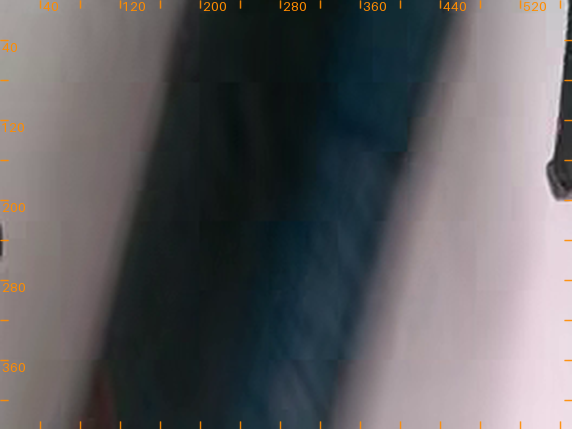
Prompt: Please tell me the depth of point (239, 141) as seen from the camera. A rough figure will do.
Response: Point (239, 141) sits about 106 millimeters away.

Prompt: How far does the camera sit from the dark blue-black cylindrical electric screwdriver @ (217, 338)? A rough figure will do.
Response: About 102 millimeters.

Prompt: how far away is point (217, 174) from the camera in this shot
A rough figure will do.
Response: Approximately 106 millimeters.

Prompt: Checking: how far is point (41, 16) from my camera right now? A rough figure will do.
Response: That's 121 millimeters.

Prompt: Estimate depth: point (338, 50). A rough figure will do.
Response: Around 109 millimeters.

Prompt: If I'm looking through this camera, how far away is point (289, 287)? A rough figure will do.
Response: It's about 102 millimeters away.

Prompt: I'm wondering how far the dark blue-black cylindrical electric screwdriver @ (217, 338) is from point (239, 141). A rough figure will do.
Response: 25 millimeters or so.

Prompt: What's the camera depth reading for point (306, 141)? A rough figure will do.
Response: About 104 millimeters.

